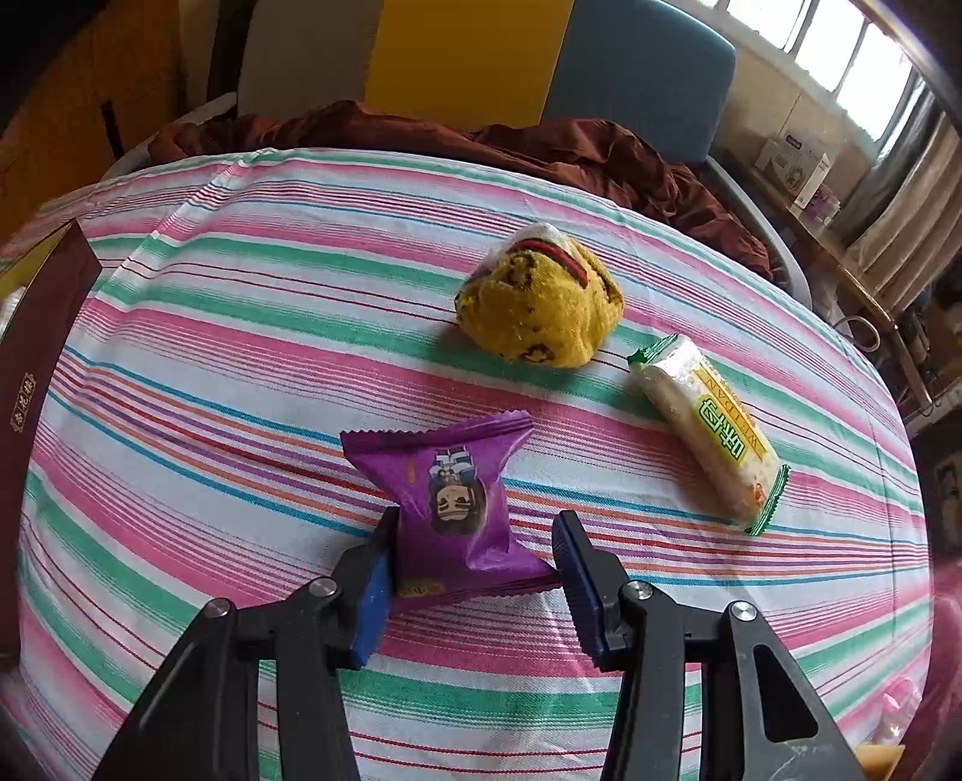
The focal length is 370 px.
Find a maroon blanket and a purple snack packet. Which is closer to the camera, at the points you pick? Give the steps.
Maroon blanket: at (596, 155), depth ≈ 34.0 cm
Purple snack packet: at (456, 549), depth ≈ 9.1 cm
Depths: 9.1 < 34.0
Answer: purple snack packet
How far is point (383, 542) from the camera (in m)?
0.096
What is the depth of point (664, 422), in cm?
16.3
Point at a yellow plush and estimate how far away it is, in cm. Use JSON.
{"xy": [539, 302], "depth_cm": 12.7}
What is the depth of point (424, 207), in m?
0.208
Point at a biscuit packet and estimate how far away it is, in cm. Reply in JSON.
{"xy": [679, 381], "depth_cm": 15.2}
